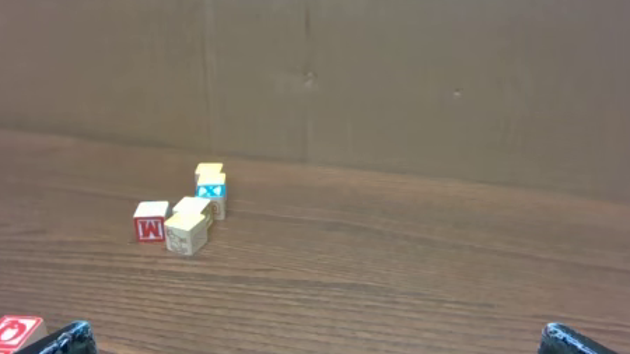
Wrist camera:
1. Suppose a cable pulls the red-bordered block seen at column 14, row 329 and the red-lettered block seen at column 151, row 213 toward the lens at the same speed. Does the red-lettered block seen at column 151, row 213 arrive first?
no
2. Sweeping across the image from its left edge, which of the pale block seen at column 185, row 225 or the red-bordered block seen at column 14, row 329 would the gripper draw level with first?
the red-bordered block
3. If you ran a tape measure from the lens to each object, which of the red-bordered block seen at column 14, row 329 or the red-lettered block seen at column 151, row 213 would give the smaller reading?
the red-bordered block
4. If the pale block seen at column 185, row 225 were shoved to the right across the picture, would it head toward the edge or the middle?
the middle
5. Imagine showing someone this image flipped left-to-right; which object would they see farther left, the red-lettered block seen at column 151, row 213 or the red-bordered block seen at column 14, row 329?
the red-lettered block
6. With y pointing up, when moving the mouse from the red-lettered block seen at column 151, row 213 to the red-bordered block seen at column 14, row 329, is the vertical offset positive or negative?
negative
